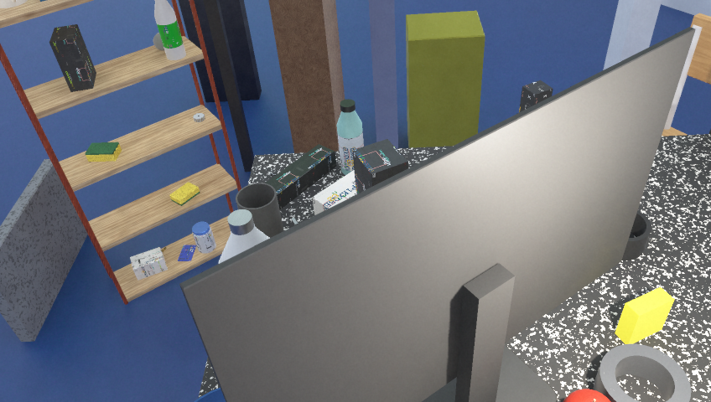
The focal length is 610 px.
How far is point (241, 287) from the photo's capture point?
18.63 inches

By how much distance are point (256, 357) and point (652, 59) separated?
520 millimetres

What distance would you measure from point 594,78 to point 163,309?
1891 millimetres

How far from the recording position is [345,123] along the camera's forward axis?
1203 millimetres

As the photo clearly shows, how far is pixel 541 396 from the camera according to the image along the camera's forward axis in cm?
86.2

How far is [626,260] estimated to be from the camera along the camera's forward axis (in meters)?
1.054

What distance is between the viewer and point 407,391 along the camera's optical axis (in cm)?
73.9

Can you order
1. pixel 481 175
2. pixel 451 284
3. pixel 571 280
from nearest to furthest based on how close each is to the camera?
1. pixel 481 175
2. pixel 451 284
3. pixel 571 280

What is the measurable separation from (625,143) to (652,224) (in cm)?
46.3

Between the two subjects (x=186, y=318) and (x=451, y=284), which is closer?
(x=451, y=284)

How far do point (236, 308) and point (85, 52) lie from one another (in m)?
1.535

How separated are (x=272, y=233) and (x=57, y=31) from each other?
3.445ft

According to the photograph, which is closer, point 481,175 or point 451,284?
point 481,175

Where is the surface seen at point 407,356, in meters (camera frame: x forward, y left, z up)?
(0.692, -0.060, -0.178)

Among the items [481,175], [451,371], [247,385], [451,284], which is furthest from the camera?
[451,371]

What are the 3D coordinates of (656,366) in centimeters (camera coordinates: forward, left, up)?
(85.5, -42.5, -23.4)

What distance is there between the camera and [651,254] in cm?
106.2

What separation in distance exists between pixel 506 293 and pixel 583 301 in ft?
1.213

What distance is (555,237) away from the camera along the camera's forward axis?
75.3 centimetres

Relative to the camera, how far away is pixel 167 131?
2048mm

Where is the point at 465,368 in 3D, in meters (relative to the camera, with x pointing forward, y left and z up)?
(0.764, -0.139, -0.212)

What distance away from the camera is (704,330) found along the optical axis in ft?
3.077
